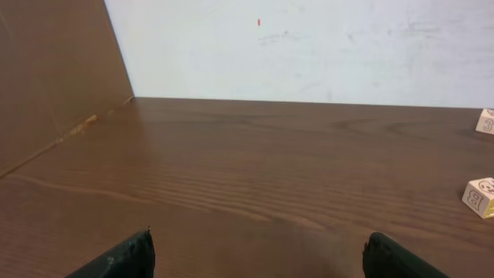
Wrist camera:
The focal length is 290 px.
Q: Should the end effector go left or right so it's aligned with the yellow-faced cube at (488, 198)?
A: To line up with the yellow-faced cube at (488, 198), the gripper must shift right.
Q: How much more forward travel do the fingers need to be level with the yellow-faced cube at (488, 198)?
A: Depth-wise, along the approach, the yellow-faced cube at (488, 198) lies in front of the fingers by 6.8 inches.
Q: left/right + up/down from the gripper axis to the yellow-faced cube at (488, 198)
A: The alignment correction needed for the yellow-faced cube at (488, 198) in gripper coordinates is 9.5 inches to the right and 4.2 inches down.
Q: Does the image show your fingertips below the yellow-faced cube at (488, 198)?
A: Yes.
